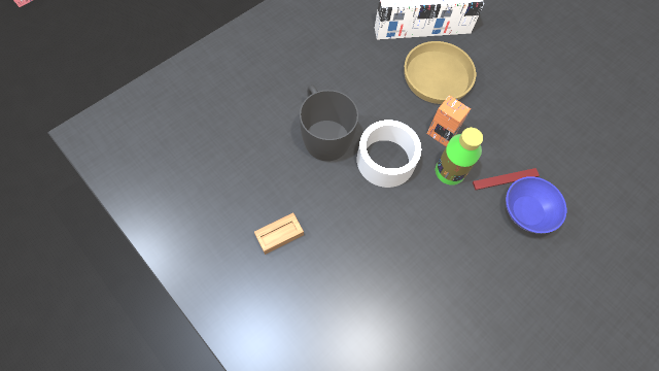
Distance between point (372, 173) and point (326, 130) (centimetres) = 11.7
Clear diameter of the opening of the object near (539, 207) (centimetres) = 8.7
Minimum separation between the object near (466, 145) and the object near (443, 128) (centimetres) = 2.0
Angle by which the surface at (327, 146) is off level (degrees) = 88
